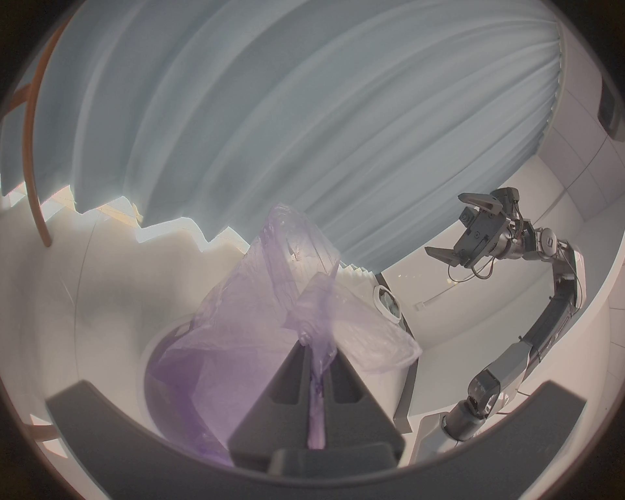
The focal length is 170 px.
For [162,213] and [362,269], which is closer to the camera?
[162,213]

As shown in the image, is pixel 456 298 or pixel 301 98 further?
pixel 456 298

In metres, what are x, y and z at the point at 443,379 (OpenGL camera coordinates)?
(1.102, -1.083, -0.967)

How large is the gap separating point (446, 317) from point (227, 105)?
7.335 feet

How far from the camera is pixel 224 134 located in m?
0.336

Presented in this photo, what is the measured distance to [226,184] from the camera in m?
0.431

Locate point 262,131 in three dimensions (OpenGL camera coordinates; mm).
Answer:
(-124, 293, -354)

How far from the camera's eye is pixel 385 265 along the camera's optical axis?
1804 millimetres

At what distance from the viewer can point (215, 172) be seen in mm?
414

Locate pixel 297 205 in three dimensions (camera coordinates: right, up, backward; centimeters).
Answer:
(-5.3, 15.8, -58.3)

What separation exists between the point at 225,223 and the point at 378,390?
1.228 meters

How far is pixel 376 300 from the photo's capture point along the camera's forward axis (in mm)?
1559

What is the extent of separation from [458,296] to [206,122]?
2231mm

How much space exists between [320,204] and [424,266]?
163.8 centimetres

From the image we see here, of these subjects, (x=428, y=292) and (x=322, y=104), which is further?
(x=428, y=292)

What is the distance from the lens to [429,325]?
60.24 inches

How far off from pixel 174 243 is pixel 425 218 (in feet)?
4.597

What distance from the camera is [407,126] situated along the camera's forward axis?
0.407 m

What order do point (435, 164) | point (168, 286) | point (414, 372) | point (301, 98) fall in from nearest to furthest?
point (301, 98)
point (168, 286)
point (435, 164)
point (414, 372)

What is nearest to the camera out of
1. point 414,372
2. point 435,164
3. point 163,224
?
point 163,224

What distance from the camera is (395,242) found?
48.06 inches

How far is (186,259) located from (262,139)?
0.424m

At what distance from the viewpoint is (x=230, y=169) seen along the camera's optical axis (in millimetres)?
410
